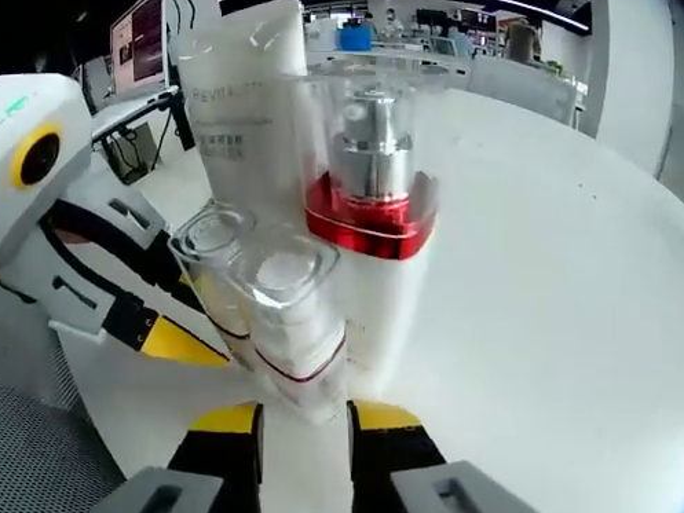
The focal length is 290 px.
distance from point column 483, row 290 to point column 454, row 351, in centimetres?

6.4 cm

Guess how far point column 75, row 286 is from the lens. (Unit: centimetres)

8.9 cm

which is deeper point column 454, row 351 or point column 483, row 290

point column 483, row 290

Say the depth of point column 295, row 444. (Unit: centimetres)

13.9 cm

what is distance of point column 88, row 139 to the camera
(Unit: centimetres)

8.9 cm

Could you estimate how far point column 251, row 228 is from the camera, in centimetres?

8.9 cm

